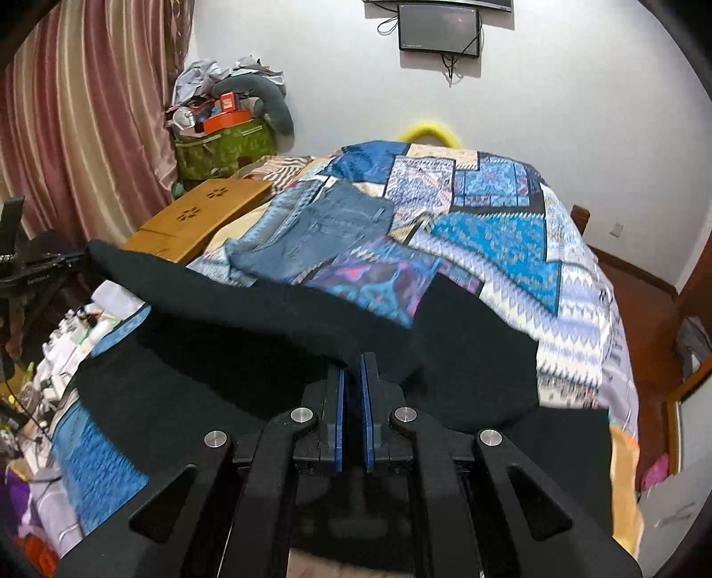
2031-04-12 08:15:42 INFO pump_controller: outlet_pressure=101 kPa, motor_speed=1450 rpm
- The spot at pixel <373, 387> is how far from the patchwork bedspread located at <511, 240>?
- 0.455 meters
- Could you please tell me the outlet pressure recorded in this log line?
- 101 kPa
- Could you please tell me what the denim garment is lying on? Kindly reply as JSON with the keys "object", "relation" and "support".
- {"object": "denim garment", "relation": "on", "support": "bed"}
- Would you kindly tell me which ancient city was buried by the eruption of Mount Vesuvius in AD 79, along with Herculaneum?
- Pompeii was buried by the eruption of Mount Vesuvius in AD 79.
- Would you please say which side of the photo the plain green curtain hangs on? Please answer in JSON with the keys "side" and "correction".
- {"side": "left", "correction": "The curtain is not plain green; it has reddish and beige stripes."}
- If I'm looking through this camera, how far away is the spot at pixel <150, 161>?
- 1.269 meters
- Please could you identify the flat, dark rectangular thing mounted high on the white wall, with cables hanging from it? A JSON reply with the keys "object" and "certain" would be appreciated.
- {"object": "a dark rectangular panel that looks like a screen or an electronic box", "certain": false}
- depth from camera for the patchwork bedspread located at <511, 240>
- 0.423 meters
